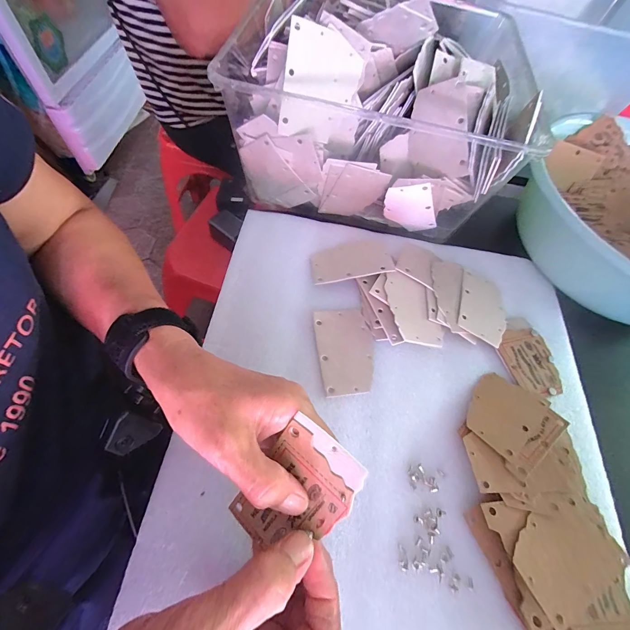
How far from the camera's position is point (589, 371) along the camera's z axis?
0.38 m

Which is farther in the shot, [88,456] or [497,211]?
[497,211]

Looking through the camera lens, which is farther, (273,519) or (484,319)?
(484,319)

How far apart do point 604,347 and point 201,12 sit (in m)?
0.77

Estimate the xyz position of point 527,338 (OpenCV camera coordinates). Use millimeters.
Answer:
(223, 25, 330)

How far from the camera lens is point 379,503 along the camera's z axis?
245 mm

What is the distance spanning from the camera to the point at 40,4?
3.952ft

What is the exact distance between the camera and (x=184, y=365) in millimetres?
189

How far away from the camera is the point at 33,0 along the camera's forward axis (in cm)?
119.5

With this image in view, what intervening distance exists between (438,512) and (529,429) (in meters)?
0.11

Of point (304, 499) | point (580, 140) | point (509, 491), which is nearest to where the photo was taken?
point (304, 499)

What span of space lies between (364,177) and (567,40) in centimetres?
54.9

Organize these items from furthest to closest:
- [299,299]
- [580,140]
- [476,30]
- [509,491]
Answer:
[476,30] > [580,140] > [299,299] > [509,491]

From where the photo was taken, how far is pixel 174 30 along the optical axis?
0.54m

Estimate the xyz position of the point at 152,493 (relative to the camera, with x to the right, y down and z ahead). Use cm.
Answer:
(-12.2, 13.4, 23.6)

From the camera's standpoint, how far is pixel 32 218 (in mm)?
236

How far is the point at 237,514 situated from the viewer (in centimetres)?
19.9

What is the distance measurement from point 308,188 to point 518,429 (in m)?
0.31

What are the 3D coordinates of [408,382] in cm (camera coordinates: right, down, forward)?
(8.8, 6.3, 29.6)

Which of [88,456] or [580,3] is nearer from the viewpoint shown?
[88,456]

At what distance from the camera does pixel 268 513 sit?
193 millimetres

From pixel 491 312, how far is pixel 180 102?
80.4 cm
